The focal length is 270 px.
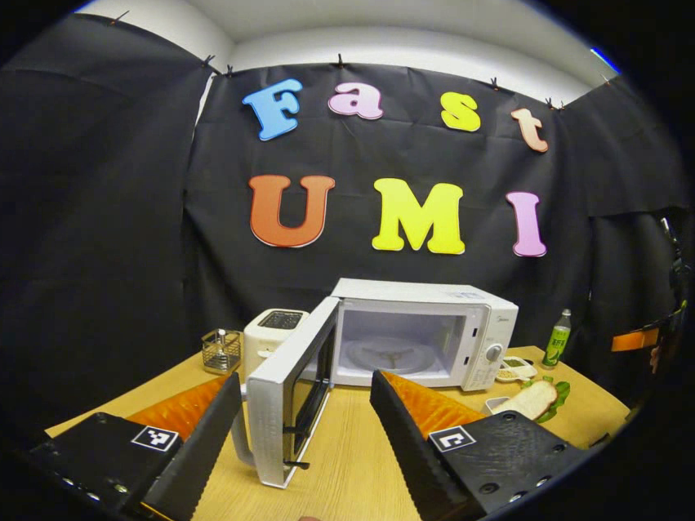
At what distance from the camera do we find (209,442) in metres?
0.07

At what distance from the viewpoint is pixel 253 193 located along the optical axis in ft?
2.83

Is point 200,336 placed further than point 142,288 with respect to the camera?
Yes

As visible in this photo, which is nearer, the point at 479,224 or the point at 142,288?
the point at 142,288

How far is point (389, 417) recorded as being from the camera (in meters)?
0.11

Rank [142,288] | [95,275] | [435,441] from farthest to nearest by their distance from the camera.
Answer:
[142,288] > [95,275] > [435,441]

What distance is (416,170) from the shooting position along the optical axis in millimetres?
883

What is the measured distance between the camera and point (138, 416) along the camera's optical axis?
6.2 centimetres

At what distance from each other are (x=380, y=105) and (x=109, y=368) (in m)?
1.47

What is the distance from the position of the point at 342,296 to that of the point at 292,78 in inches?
42.05

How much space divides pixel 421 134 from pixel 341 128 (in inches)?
12.01

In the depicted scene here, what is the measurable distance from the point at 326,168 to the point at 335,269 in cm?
41.1

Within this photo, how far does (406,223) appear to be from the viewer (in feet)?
2.92

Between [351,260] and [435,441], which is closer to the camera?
[435,441]

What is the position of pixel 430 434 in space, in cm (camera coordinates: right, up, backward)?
(3.3, -7.0, -7.1)

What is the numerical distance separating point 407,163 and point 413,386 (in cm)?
91.7

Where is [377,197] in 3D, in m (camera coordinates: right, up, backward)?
(0.110, 0.250, -0.887)

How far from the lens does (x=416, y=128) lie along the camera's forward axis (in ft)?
2.87

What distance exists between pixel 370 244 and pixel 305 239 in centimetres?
22.1

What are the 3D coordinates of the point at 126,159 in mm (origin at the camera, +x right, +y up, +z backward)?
(-683, 377, -548)

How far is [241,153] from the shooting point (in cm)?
85.5

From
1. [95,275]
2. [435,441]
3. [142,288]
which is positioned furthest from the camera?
[142,288]

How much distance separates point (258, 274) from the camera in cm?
85.4
